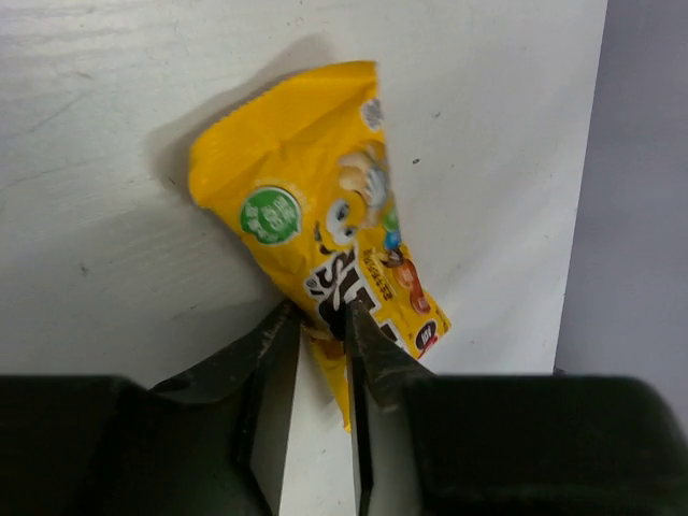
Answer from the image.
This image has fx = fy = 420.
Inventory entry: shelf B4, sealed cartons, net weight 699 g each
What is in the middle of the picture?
A small snack packet
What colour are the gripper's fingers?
The gripper's fingers are black.
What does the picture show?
A yellow packet with cartoon printing lies on a white surface, at the tips of a dark gripper.
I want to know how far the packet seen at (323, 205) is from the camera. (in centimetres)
11.8
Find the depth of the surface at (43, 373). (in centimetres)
10.1
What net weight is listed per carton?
The listed net weight is 699 g per carton.
